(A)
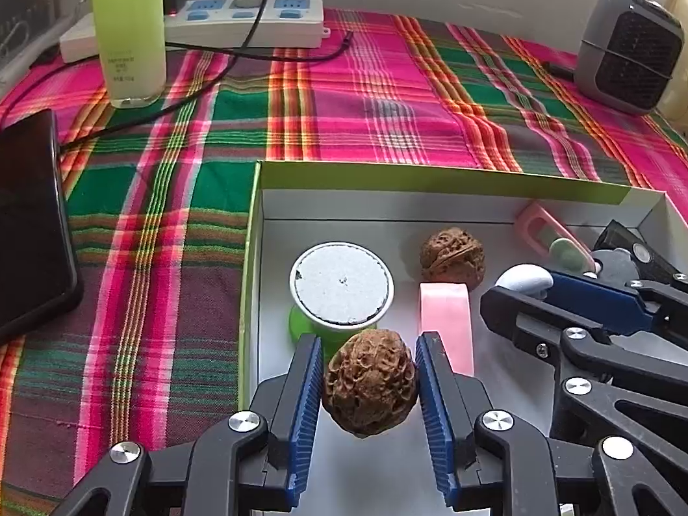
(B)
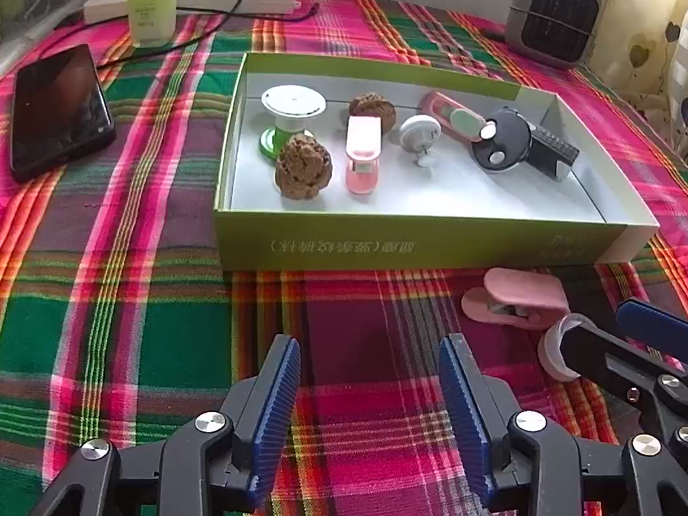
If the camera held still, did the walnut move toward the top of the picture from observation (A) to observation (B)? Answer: Yes
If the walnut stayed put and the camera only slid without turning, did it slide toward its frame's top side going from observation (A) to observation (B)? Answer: No
